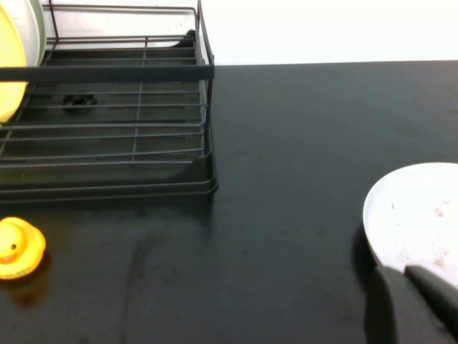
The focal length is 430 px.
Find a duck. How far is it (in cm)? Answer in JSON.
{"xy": [23, 243], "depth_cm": 34.5}
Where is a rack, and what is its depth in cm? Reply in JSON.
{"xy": [110, 123], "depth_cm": 51.4}
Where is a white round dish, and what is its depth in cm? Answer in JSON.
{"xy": [411, 206], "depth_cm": 43.5}
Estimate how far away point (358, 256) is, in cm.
39.7
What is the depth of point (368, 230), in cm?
39.3
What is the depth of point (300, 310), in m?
0.350
